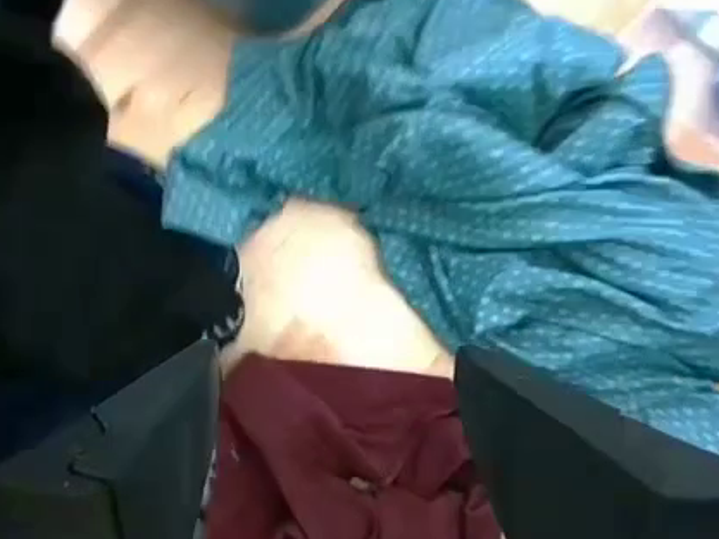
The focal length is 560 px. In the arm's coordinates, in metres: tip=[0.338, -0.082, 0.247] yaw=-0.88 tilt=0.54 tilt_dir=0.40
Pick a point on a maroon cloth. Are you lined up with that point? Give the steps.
Maroon cloth: pixel (335, 472)
Going straight down, the gripper lands at: (241, 364)
Offset right in the picture ≈ 0.057 m
Offset up in the picture ≈ -0.065 m
Picture right, in the arm's axes = (cos(yaw), sin(yaw)) = (cos(-0.88), sin(-0.88)) = (0.637, -0.771)
Picture up, in the arm's axes = (-sin(yaw), cos(yaw)) = (0.771, 0.637)
Move = offset right × picture right + offset up × picture up = 0.057 × (0.637, -0.771) + (-0.065) × (0.771, 0.637) = (-0.014, -0.085) m
Target = tip + move = (0.338, -0.082) + (-0.014, -0.085) = (0.324, -0.167) m
Distance to move = √((-0.014)² + (-0.085)²) = 0.086 m
Lined up (within 0.02 m)? 0.086 ≥ 0.02, so no
